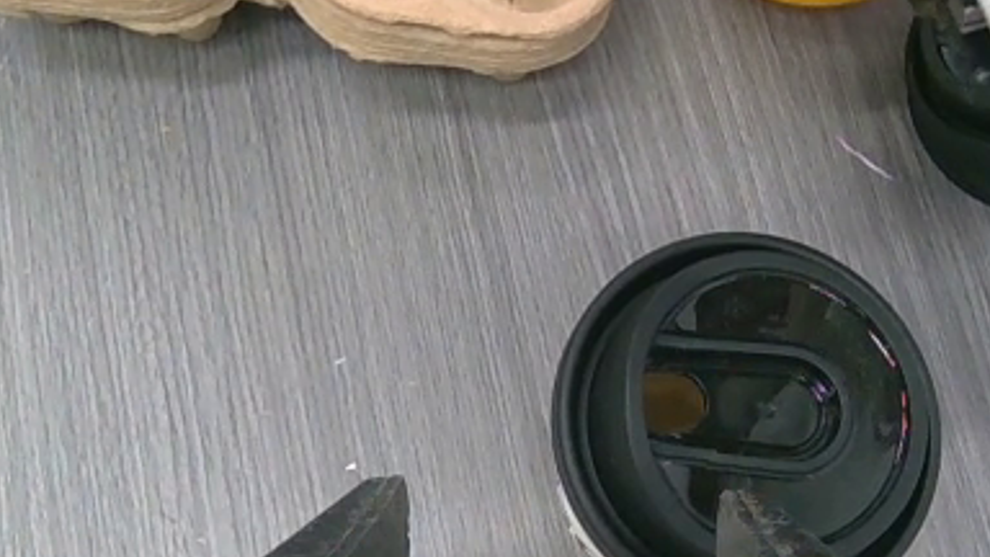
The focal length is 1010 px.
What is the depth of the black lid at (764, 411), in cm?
22.2
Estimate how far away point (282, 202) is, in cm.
33.7
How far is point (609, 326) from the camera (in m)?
0.224
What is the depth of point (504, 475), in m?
0.326
